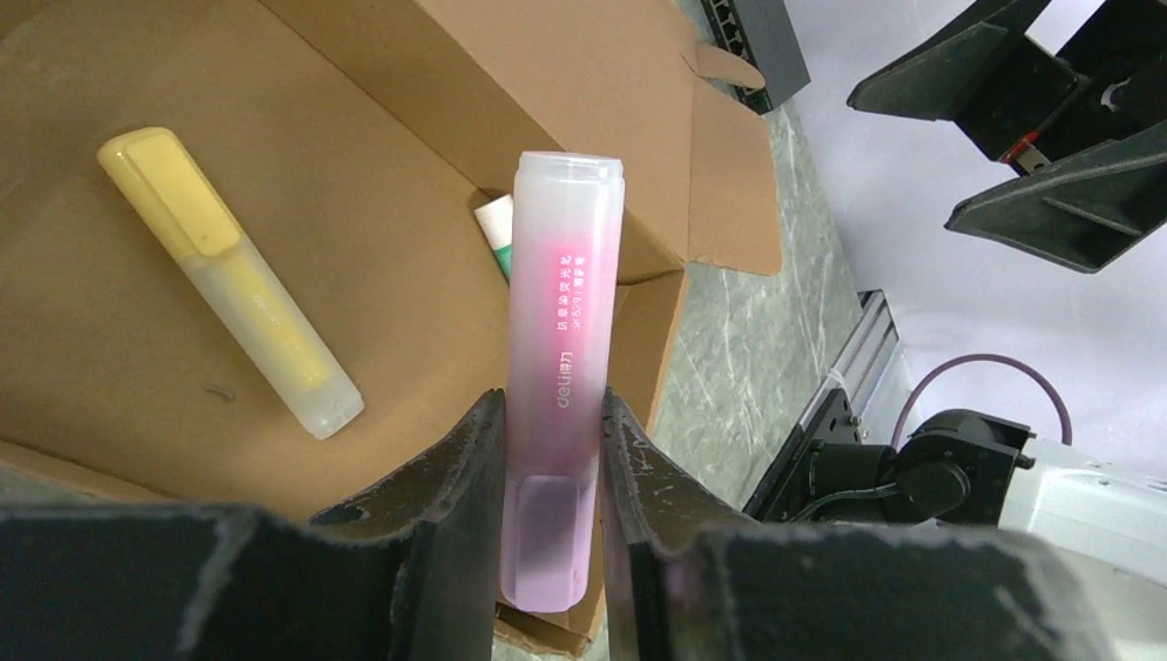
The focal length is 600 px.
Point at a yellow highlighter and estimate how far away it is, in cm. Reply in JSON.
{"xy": [152, 168], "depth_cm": 18.5}
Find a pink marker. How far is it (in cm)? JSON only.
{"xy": [569, 185], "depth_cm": 11.9}
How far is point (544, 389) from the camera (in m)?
0.132
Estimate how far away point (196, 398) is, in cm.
20.0
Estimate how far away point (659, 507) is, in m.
0.079
